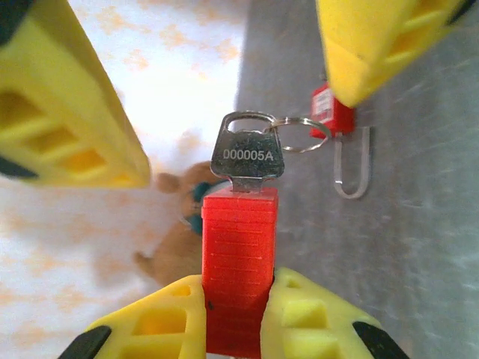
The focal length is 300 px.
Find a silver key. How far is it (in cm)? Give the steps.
Location: (247, 157)
Endpoints: (213, 151), (281, 151)
Size in pixels = 281 - 213 = 68 px
Real size ≈ 2.2 cm
Distance = focal length * real size / size in pixels = 300 * 2.2 / 68 = 9.7 cm
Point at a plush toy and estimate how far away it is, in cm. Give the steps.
Location: (175, 259)
Endpoints: (160, 285), (198, 163)
Size in pixels = sqrt((198 - 160)^2 + (285 - 163)^2) = 128 px
Real size ≈ 21.3 cm
Distance = focal length * real size / size in pixels = 300 * 21.3 / 128 = 49.9 cm
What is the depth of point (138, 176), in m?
0.09
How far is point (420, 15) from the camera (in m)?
0.07
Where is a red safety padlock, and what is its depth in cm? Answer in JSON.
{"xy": [328, 111], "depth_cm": 25.7}
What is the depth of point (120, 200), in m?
0.61
